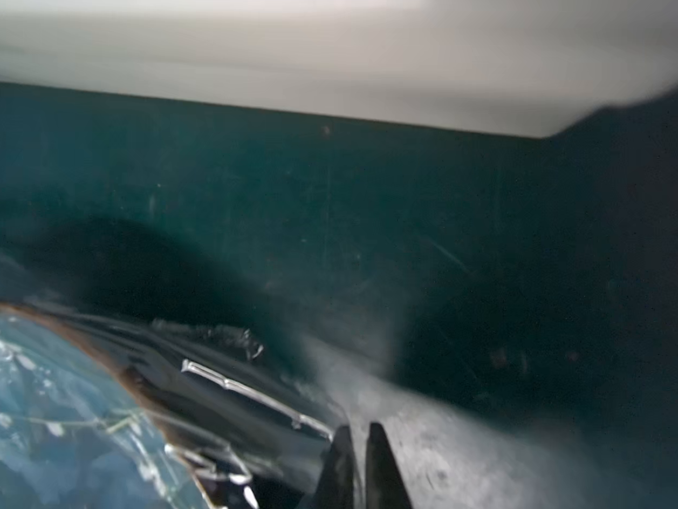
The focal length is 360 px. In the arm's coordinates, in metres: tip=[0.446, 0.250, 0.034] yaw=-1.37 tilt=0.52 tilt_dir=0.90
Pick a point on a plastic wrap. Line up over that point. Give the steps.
Plastic wrap: at (65, 480)
Spot straight below the gripper: (374, 421)
Error right in the picture: about -0.091 m
Error up in the picture: about -0.018 m
Picture right, in the arm's axes = (cos(yaw), sin(yaw)) = (cos(-1.37), sin(-1.37)) = (0.199, -0.980)
Picture up, in the arm's axes = (-sin(yaw), cos(yaw)) = (0.980, 0.199)
Move = error right * picture right + error up * picture up = -0.091 * (0.199, -0.980) + (-0.018) * (0.980, 0.199) = (-0.036, 0.086) m
Target = tip + move = (0.446, 0.250) + (-0.036, 0.086) = (0.410, 0.336) m
Length of the move = sqrt((-0.036)^2 + 0.086^2) = 0.093 m
Lined up before the move (within 0.02 m)? 0.093 >= 0.02, so no
